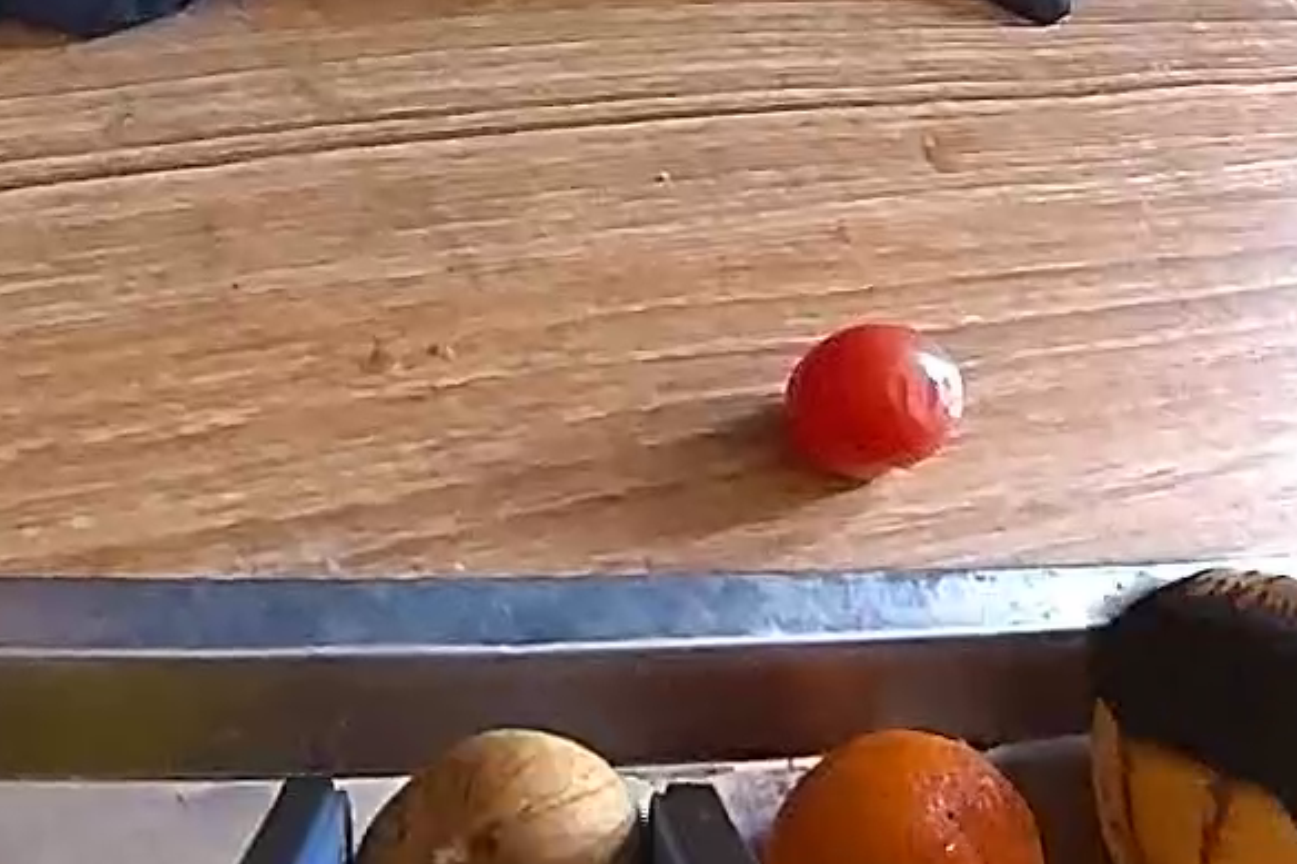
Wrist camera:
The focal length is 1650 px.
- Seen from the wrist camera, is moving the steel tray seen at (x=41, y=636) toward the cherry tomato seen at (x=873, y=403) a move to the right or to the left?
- Right
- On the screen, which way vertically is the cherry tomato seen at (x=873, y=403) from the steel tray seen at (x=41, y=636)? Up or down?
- Up
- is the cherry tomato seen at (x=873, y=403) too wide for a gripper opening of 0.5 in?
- Yes
